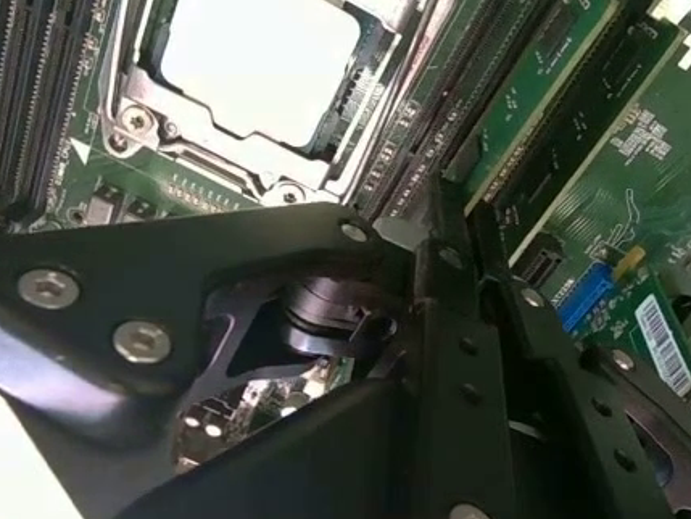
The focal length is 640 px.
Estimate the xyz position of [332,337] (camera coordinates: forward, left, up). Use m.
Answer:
(0.115, 0.002, -0.014)

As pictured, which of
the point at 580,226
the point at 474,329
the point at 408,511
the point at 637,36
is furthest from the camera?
the point at 580,226

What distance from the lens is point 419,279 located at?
0.120 metres

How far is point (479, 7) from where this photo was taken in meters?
0.152

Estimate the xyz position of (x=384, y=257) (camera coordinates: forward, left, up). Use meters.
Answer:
(0.124, -0.008, 0.000)

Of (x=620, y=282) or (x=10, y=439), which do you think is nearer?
(x=10, y=439)

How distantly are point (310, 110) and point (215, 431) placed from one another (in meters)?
0.125

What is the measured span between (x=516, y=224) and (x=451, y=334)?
0.071 m

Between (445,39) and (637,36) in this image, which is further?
(445,39)

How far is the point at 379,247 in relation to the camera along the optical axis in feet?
0.406

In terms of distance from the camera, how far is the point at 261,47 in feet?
0.529

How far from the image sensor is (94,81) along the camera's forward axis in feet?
0.598

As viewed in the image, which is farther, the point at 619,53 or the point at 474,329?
the point at 619,53

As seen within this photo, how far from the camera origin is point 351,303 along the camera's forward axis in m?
0.117

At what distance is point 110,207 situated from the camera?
19.6 centimetres

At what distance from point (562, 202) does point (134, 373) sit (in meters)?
0.137

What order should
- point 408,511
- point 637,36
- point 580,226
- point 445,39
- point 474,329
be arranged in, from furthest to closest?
point 580,226 > point 445,39 > point 637,36 > point 474,329 > point 408,511

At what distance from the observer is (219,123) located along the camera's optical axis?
176 mm

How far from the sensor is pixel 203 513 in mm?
65

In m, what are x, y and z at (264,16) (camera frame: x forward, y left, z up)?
(0.157, 0.019, 0.059)

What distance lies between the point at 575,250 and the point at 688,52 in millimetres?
62

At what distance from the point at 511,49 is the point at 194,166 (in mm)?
93
